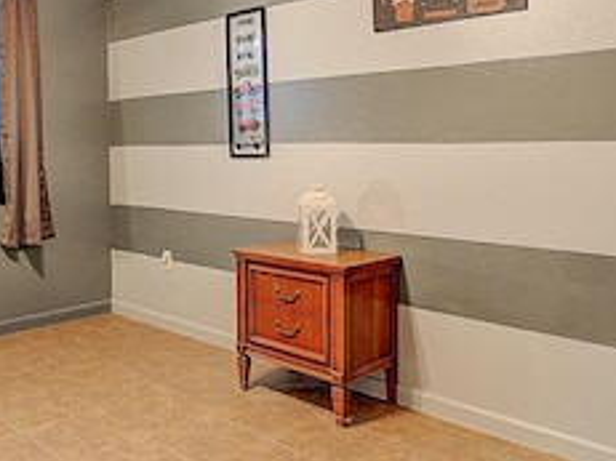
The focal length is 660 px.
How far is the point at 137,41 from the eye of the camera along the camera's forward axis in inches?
162

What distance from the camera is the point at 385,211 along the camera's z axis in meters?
3.14

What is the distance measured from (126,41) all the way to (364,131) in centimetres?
196

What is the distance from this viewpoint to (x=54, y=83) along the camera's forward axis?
4.03 m

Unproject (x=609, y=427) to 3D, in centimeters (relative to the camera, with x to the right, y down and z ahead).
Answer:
(99, 66, 268)

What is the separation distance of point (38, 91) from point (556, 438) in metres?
3.24

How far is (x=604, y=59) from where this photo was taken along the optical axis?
8.34 feet

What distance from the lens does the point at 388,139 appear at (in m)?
3.08

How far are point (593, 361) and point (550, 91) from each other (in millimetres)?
978

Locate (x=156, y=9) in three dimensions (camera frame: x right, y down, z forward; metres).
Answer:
(-0.99, -1.42, 3.97)

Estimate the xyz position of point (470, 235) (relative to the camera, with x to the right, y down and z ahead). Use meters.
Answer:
(0.61, 0.00, 2.91)

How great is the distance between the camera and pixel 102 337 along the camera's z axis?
13.0 feet

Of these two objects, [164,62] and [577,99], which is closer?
[577,99]

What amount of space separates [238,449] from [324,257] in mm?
877

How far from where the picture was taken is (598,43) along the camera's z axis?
8.36ft

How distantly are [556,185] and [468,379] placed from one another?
87 cm

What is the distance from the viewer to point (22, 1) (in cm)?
370

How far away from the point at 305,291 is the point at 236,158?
1086 mm

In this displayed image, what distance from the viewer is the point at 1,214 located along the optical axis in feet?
12.5

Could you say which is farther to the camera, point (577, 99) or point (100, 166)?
point (100, 166)
